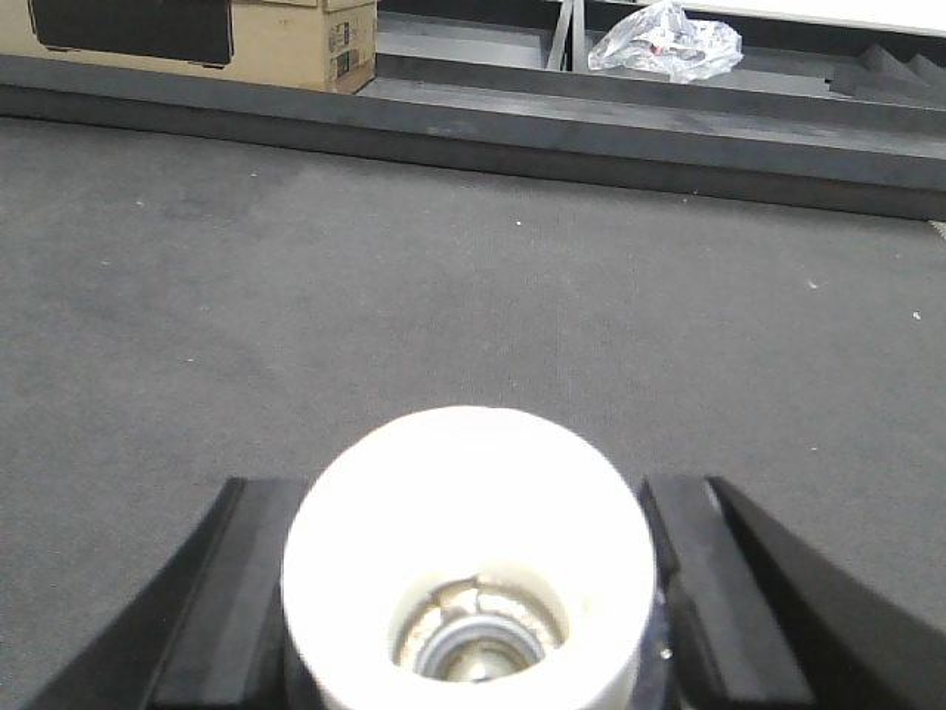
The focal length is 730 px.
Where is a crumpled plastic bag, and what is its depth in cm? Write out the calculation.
Position in the image: (665, 39)
Edge pixels: (607, 32), (743, 51)
Size in the image = √((743 - 607)² + (51 - 32)²) = 137 px
Physical size ≈ 27.4 cm
Distance from the camera = focal length · physical size / size in the image = 730 · 27.4 / 137 = 146.0 cm
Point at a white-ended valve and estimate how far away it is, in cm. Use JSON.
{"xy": [445, 474], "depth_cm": 11.2}
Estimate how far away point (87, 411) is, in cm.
54.6
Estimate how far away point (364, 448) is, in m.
0.114
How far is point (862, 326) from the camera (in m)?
0.702
